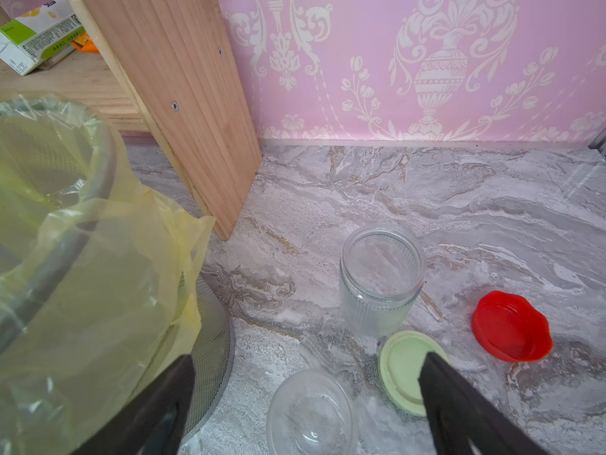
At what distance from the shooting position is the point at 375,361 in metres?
0.31

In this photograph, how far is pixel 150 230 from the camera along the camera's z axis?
0.14m

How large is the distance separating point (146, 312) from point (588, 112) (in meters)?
0.71

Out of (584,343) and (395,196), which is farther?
(395,196)

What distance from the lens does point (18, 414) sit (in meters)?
0.09

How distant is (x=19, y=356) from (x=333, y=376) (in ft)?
0.93

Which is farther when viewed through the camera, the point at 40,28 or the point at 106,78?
the point at 40,28

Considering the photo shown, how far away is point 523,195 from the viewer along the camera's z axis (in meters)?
0.42

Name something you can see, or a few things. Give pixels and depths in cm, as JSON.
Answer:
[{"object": "red lid", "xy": [509, 327], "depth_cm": 30.9}, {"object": "pale green lid", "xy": [406, 370], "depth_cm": 29.5}, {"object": "empty lidless jar", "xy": [381, 287], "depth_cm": 22.3}]

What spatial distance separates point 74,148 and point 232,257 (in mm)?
248

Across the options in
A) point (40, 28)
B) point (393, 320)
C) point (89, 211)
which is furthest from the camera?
point (40, 28)

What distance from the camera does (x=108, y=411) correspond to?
4.32 inches

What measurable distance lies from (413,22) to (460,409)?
1.592 feet

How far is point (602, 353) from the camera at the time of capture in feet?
0.95

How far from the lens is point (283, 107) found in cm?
53.5

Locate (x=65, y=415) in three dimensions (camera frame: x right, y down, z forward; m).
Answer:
(-0.089, 0.065, 0.097)

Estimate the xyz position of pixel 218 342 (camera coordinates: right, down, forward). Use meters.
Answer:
(-0.093, 0.117, 0.282)

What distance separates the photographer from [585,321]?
0.31 meters
